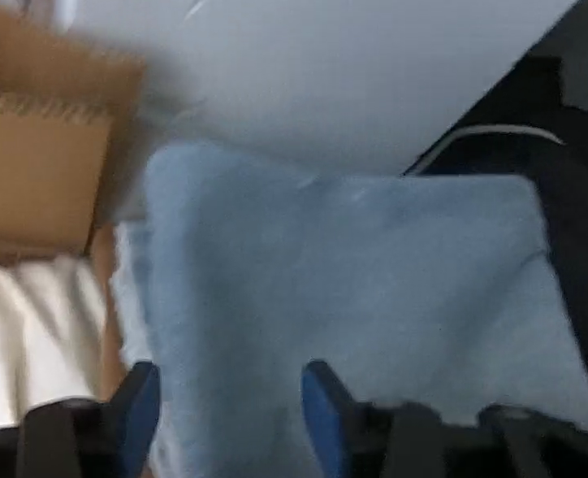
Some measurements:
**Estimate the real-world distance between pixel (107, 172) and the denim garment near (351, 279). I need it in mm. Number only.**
131

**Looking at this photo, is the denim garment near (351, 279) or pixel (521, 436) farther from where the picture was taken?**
denim garment near (351, 279)

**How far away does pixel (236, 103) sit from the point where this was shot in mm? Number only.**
307

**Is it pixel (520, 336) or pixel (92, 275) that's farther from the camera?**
pixel (92, 275)

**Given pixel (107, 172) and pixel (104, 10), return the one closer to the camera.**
pixel (104, 10)

